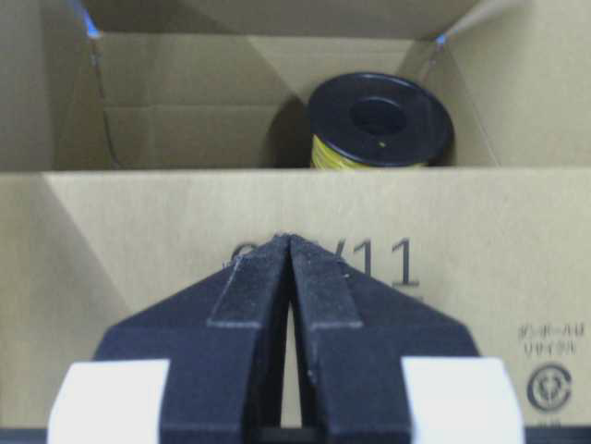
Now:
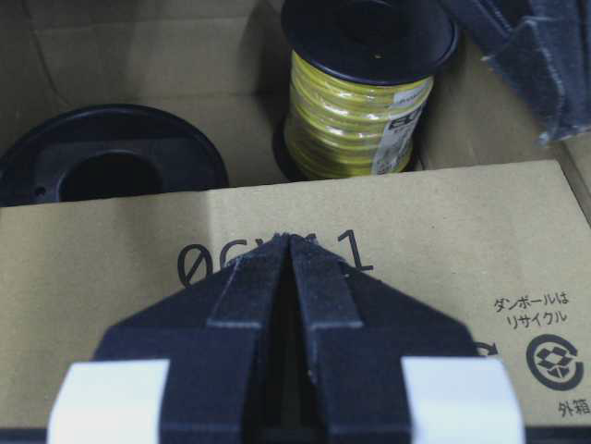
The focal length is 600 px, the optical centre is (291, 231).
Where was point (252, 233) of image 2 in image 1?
hidden
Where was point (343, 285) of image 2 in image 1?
on the gripper
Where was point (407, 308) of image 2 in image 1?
on the gripper
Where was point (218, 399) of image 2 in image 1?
on the gripper
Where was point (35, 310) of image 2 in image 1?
hidden
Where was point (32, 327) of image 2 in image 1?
hidden
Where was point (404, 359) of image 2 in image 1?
on the gripper
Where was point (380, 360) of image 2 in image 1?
on the gripper
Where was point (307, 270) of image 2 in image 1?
on the gripper
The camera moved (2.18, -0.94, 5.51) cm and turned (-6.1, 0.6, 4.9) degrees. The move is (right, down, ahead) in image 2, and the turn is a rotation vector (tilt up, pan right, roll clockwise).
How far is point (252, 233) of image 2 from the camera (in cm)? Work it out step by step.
Match in image 1: hidden, so can't triangulate
Depth by eye ≈ 20.2 cm
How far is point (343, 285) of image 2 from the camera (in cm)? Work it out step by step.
Match in image 1: it moves with the camera, so can't triangulate
Depth by eye ≈ 11.5 cm
